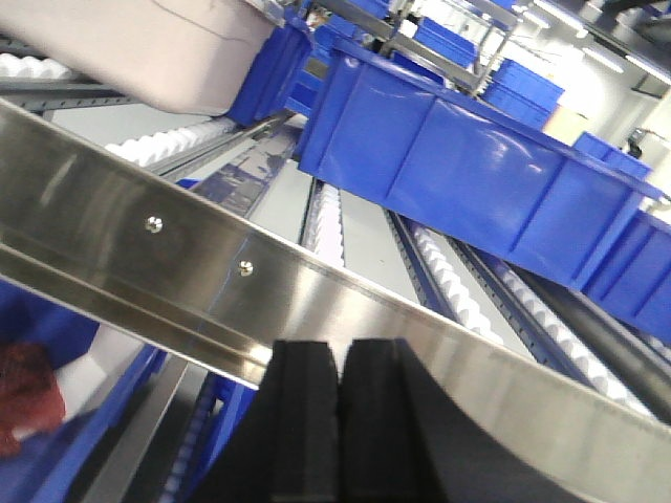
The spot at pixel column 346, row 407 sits 92 mm from the camera.
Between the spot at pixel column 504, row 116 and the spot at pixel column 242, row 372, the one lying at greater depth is the spot at pixel column 504, row 116.
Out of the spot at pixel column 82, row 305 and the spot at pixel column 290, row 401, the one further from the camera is the spot at pixel column 82, row 305.
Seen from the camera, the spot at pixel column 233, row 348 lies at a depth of 292 mm.
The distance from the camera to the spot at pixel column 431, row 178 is 672 mm.
